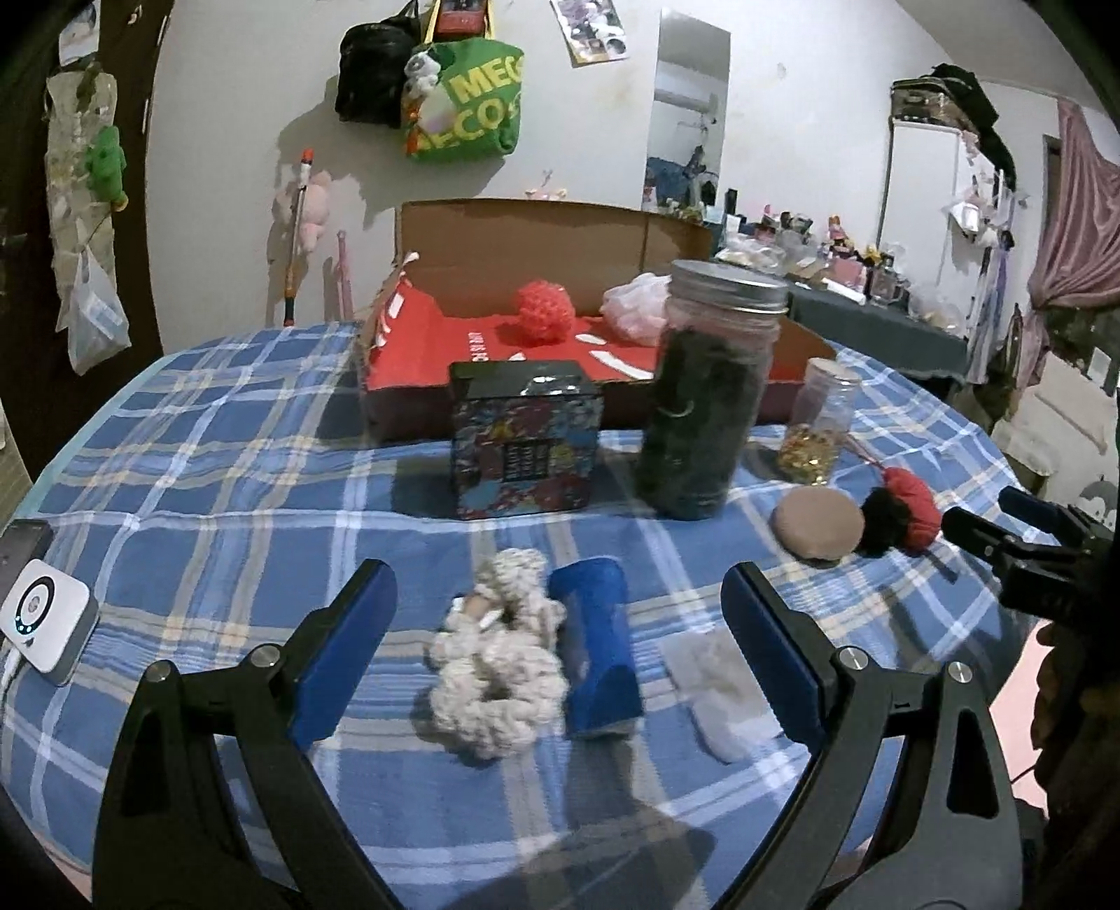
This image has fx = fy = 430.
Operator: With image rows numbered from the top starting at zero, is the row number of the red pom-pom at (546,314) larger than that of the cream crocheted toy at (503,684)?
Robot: no
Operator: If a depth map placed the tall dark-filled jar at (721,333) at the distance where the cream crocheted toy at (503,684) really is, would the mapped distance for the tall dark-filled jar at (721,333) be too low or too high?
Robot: too low
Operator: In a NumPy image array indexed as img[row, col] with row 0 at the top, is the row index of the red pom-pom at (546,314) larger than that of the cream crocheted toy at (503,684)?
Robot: no
